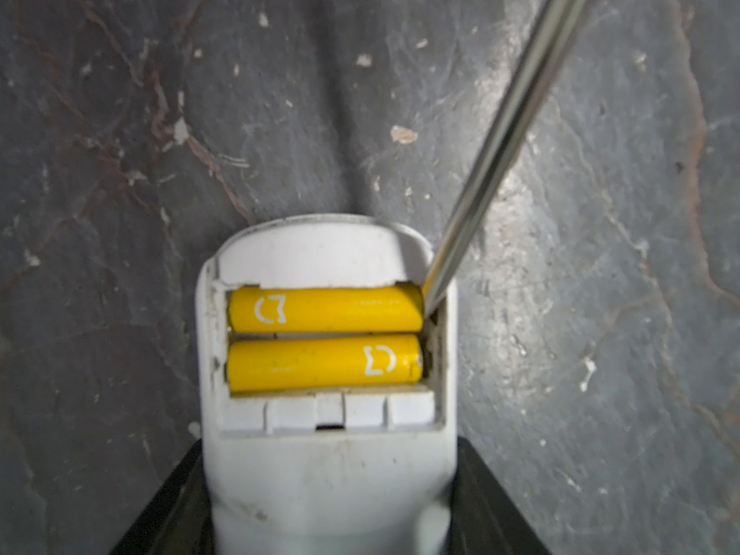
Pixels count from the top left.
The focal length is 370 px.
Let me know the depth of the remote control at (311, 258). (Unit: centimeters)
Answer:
approximately 7.6 cm
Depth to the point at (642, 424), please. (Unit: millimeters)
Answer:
approximately 110 mm
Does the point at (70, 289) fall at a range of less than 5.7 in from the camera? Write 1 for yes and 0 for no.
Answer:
1
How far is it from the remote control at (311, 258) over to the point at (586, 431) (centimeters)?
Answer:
approximately 8.6 cm
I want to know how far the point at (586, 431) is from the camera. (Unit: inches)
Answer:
approximately 4.3 in
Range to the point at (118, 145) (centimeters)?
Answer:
approximately 8.3 cm
